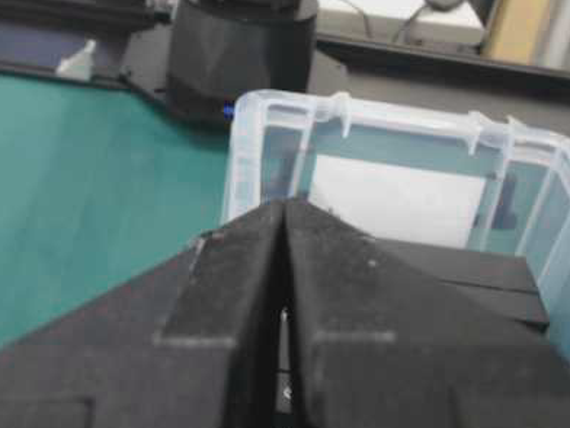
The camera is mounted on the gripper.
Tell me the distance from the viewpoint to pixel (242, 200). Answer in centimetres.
It's 41.2 centimetres away.

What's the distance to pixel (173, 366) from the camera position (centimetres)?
I'd say 7.8 centimetres.

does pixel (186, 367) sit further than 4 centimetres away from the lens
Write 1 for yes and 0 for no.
1

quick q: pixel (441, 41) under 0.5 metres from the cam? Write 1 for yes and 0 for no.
0

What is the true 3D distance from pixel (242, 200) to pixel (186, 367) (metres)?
My estimate is 0.334 metres.

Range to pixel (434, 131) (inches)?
That's 19.3 inches.

